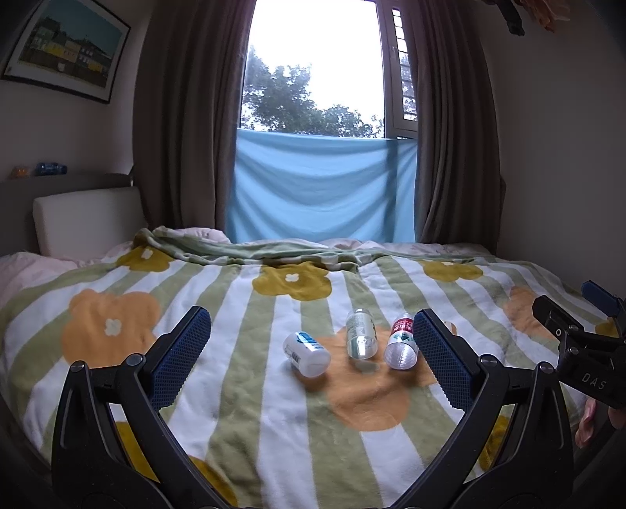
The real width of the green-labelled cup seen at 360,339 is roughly 5.9 cm.
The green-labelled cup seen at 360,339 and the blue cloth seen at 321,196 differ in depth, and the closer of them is the green-labelled cup.
